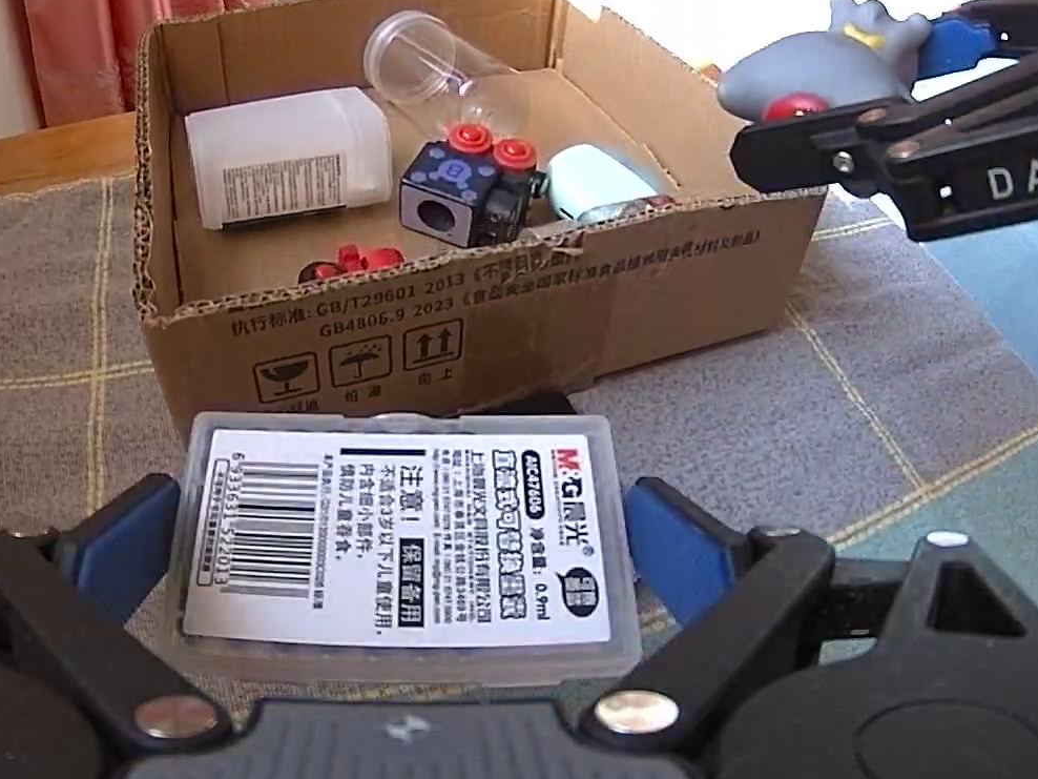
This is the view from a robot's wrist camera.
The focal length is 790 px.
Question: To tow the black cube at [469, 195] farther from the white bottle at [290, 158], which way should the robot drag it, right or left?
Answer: Right

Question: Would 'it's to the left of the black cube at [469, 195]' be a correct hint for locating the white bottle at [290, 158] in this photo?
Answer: Yes

